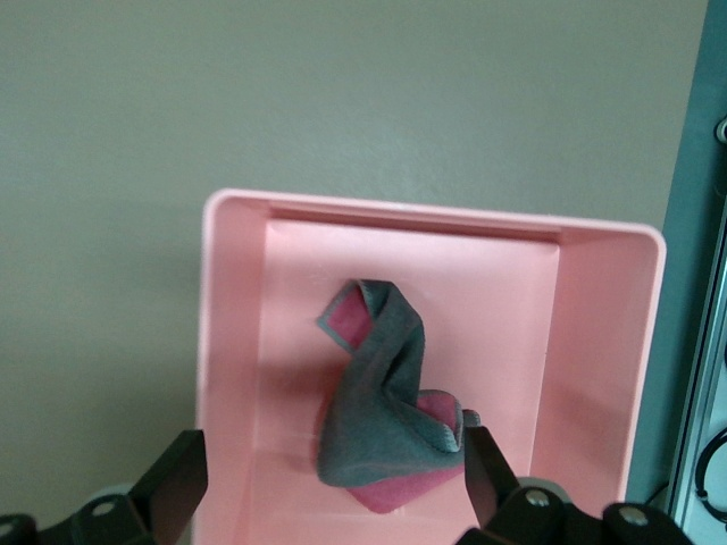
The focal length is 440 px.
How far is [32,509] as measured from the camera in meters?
0.349

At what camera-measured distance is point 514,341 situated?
338mm

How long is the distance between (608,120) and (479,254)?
0.451 feet

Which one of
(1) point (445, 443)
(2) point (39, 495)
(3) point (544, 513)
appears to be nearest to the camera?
(3) point (544, 513)

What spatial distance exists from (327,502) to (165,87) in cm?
33.9

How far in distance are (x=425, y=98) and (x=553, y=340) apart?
0.672 feet

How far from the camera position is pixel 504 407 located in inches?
13.55

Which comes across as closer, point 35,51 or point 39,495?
point 35,51

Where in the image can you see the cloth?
[379, 397]

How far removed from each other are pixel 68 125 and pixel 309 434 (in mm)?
293

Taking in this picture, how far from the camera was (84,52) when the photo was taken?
1.032ft

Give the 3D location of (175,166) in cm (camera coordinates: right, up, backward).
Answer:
(-14.1, 8.0, -32.4)

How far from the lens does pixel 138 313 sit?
0.334 meters

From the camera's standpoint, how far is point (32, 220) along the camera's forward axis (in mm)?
326

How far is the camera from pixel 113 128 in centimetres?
32.0

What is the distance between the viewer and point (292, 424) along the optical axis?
34.0 cm

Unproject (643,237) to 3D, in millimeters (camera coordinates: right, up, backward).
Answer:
(149, 20, -234)

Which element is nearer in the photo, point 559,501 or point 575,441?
point 559,501
